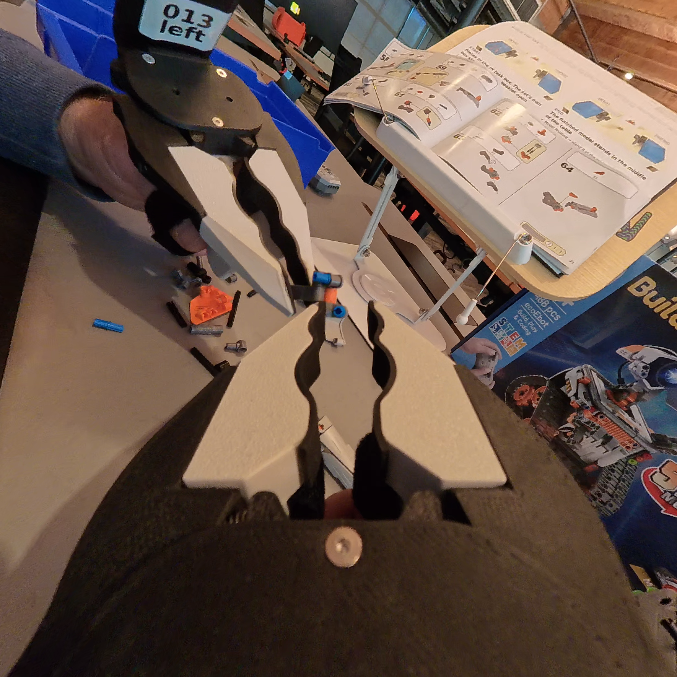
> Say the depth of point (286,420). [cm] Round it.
8 centimetres
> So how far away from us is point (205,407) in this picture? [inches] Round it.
3 inches
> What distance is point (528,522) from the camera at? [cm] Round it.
6 centimetres
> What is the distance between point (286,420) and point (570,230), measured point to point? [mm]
331 millimetres
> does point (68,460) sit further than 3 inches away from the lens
yes
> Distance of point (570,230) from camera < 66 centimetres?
yes
